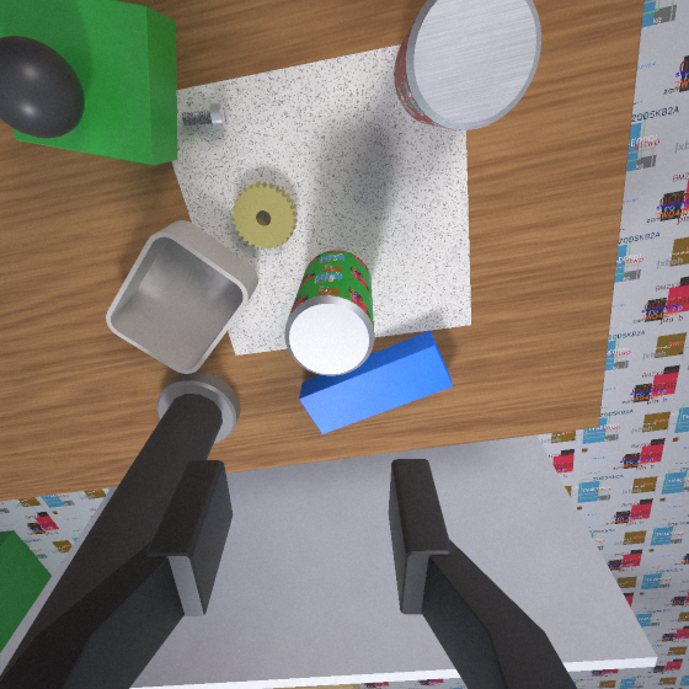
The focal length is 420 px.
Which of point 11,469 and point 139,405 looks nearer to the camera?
point 139,405

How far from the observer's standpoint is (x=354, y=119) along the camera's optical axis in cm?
34.7

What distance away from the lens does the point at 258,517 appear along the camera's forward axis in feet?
2.421

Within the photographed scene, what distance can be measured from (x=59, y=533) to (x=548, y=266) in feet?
6.570

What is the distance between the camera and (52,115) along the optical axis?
0.875 feet

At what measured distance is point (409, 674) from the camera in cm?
49.7

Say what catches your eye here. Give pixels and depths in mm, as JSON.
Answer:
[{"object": "can", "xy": [332, 315], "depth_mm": 298}, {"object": "bolt", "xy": [208, 117], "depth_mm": 338}, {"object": "block", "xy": [377, 384], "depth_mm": 433}, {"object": "tray", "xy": [181, 297], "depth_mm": 425}, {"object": "ball", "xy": [38, 89], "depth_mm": 255}, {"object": "box", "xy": [110, 73], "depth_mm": 293}]

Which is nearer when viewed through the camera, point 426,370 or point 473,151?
point 473,151

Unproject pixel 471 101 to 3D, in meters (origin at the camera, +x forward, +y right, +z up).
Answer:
(0.243, 0.073, 0.140)

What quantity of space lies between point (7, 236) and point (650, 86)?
1170 millimetres

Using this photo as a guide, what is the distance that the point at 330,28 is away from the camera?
12.58 inches

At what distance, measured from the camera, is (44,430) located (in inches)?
20.52

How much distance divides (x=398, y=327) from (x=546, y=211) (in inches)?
6.75

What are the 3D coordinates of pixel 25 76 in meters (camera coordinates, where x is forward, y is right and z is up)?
(0.250, -0.189, 0.158)

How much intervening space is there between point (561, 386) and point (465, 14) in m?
0.370

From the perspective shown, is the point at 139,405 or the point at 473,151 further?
the point at 139,405

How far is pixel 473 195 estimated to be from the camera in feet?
1.222

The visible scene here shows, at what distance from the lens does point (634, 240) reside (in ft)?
3.440
